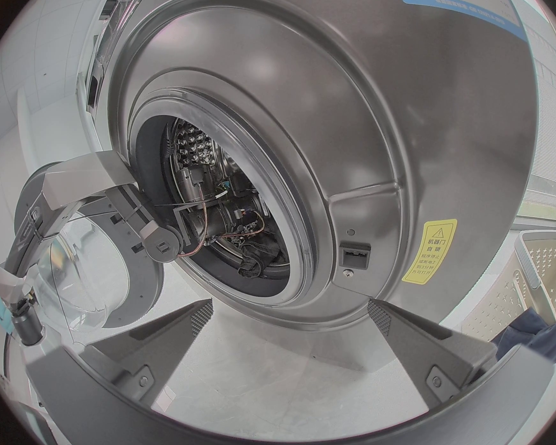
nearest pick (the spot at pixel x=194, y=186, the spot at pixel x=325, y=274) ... spot at pixel x=325, y=274
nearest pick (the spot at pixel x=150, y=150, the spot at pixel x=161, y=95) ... spot at pixel x=161, y=95
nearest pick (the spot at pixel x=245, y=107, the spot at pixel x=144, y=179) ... spot at pixel x=245, y=107
